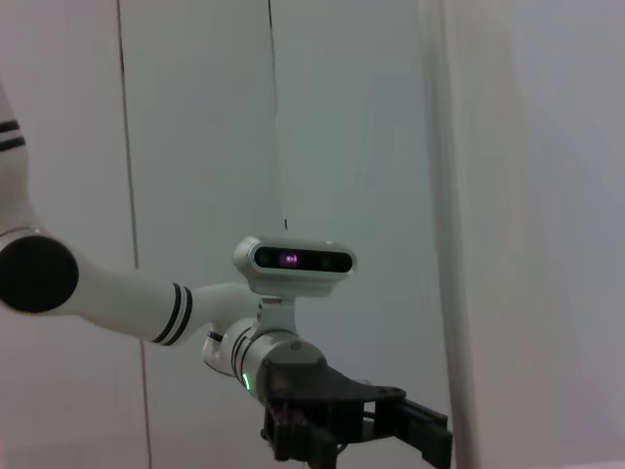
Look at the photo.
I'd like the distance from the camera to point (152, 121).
1.55 m.

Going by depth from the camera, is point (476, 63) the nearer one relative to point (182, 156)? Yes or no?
Yes.

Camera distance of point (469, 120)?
1.29 m.

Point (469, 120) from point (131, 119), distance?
0.86 m.

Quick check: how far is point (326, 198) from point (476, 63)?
0.49 m.

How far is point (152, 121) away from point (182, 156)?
0.12 m.

